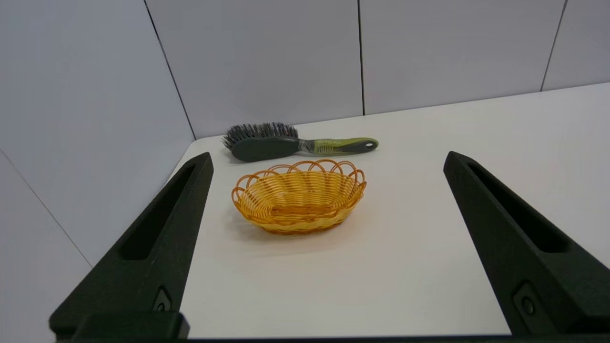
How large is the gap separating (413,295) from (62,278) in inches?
15.71

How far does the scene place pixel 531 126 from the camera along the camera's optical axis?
581 millimetres

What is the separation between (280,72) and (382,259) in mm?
466

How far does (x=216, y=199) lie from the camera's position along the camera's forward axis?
519mm

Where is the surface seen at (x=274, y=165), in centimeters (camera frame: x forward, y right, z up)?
(58.8, -6.8, 1.9)

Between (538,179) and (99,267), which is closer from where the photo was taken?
(99,267)

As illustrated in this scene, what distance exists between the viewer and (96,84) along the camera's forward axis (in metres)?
0.44

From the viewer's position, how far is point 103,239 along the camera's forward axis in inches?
16.85

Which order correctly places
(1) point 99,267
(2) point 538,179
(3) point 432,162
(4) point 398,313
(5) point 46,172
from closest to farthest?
(1) point 99,267 → (4) point 398,313 → (5) point 46,172 → (2) point 538,179 → (3) point 432,162

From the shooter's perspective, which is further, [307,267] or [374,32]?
[374,32]

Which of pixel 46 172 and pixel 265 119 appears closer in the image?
pixel 46 172

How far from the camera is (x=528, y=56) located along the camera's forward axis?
65.6 centimetres

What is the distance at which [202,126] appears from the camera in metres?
0.73

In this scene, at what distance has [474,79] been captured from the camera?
684mm

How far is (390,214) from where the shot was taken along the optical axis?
0.43m

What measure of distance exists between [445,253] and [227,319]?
0.26 meters

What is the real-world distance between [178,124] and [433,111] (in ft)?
1.89

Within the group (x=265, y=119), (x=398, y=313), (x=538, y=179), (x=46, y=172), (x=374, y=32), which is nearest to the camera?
(x=398, y=313)

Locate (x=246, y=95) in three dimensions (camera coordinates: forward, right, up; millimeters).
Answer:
(692, -143, 182)

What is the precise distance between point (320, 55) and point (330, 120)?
0.499ft

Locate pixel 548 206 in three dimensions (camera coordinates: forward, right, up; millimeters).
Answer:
(396, 310, -40)

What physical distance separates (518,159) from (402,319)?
1.174ft

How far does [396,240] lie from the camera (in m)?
0.38
